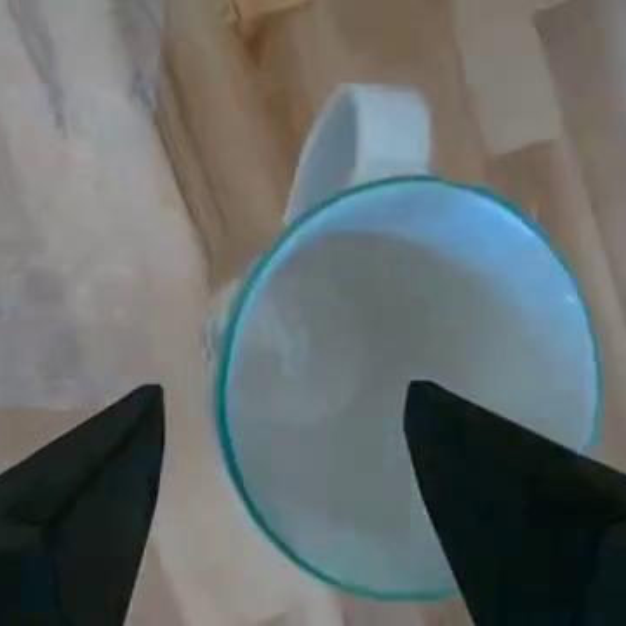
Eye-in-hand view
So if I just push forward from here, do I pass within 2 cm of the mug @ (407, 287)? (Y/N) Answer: N
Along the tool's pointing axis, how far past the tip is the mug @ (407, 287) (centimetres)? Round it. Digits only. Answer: 3
